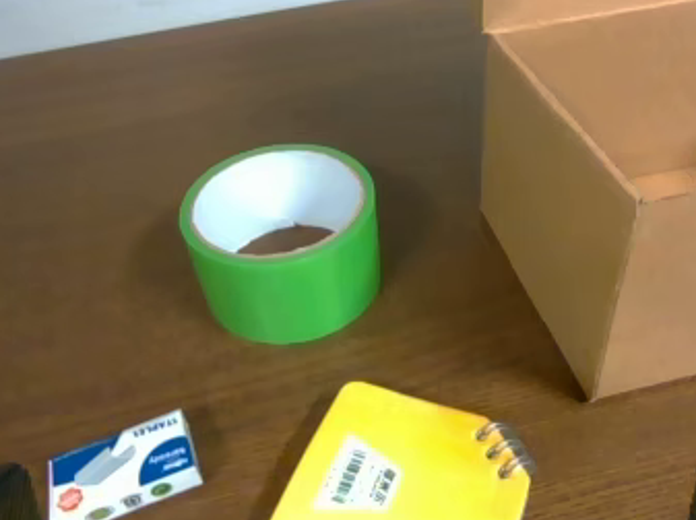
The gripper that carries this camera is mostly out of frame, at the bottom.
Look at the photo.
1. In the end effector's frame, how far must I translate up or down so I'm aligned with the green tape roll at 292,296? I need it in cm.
6.7 centimeters down
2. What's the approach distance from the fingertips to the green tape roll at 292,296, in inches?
7.0 inches
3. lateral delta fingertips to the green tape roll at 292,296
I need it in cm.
3.5 centimeters to the left
